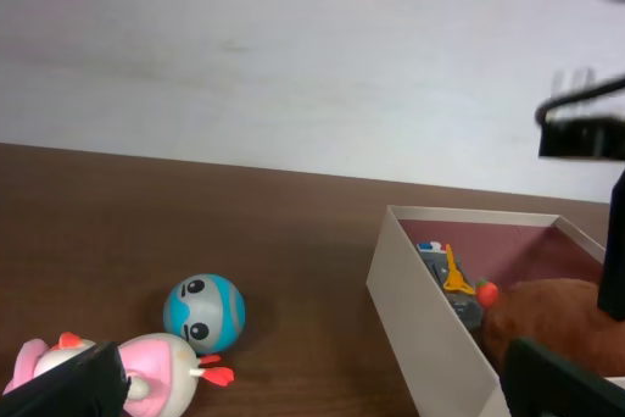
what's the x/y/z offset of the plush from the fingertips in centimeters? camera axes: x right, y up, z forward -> (18.3, -4.4, 19.9)
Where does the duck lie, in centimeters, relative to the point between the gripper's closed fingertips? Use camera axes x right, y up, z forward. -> (-9.3, -5.7, 13.6)
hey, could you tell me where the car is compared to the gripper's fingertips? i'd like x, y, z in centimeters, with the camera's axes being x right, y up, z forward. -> (11.7, -1.4, 25.0)
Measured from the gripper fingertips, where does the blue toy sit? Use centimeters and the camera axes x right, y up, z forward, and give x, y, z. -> (-7.6, -2.8, 17.6)
